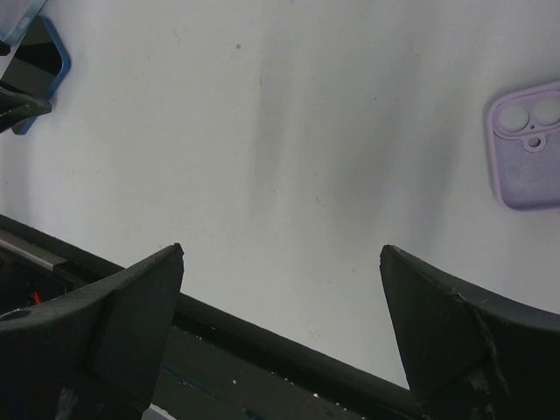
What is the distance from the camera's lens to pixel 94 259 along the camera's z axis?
1.402 feet

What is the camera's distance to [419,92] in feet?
0.762

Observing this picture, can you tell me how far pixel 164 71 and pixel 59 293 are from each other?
33.8cm

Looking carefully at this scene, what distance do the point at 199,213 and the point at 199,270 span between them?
6.0cm

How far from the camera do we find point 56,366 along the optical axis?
67mm

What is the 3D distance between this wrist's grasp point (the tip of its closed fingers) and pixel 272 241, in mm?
156

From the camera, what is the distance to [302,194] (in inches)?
11.18

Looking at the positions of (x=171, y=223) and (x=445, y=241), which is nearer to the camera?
(x=445, y=241)

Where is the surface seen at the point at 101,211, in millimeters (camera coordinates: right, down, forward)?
(-214, -1, 399)

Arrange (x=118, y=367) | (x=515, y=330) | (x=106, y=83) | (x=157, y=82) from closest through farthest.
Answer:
(x=515, y=330), (x=118, y=367), (x=157, y=82), (x=106, y=83)

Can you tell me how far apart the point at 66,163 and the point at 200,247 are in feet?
0.706

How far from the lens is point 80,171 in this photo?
0.403 metres

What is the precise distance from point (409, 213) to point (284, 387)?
20.4 centimetres

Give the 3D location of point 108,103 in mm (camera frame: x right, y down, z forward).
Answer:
(-187, -116, 363)

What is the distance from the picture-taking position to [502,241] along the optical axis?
0.740ft

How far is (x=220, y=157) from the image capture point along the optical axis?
1.028 ft

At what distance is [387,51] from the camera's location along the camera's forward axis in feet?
0.777

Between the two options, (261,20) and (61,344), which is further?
(261,20)

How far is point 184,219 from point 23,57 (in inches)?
11.34

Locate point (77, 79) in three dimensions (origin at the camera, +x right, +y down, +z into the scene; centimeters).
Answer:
(-23.1, -14.9, 37.8)

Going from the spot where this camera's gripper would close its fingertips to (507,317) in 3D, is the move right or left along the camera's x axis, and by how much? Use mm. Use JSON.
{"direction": "right", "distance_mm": 49}

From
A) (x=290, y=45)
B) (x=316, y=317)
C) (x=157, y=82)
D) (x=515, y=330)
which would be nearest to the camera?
(x=515, y=330)

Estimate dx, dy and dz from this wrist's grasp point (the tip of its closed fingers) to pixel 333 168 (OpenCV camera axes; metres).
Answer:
(0.040, -0.051, 0.119)

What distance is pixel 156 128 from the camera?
340 millimetres

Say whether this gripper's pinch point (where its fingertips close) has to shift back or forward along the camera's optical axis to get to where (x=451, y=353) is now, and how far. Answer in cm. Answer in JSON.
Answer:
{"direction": "back", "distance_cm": 6.3}

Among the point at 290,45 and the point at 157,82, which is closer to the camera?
the point at 290,45

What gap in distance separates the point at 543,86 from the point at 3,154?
0.607m
